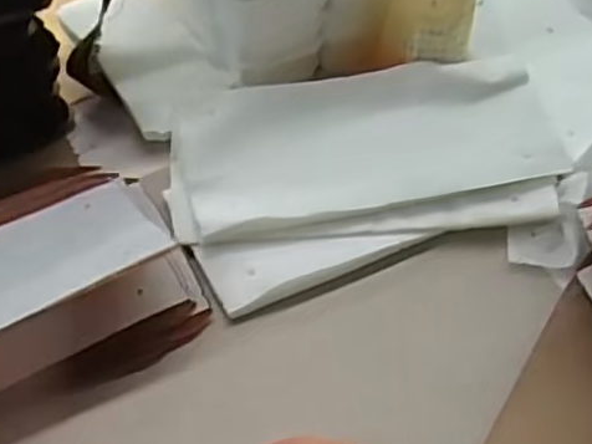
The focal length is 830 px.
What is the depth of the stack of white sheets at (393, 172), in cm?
55.8
